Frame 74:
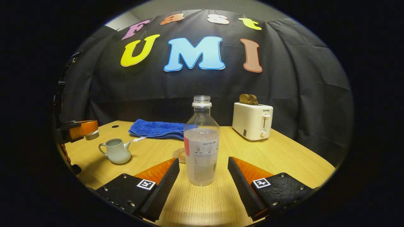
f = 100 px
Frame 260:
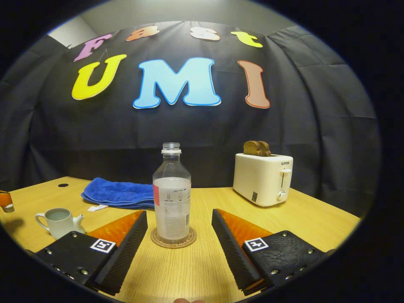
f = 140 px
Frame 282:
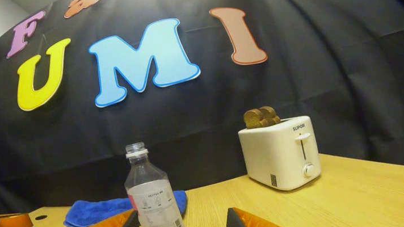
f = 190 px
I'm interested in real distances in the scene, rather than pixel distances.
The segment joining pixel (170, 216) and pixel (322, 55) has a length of 841 mm.
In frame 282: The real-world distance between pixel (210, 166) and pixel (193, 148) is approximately 83 mm.
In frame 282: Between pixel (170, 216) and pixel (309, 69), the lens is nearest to pixel (170, 216).
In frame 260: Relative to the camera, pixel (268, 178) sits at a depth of 322 mm.
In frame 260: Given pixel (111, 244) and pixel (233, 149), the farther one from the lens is pixel (233, 149).
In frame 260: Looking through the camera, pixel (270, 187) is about 318 mm away.
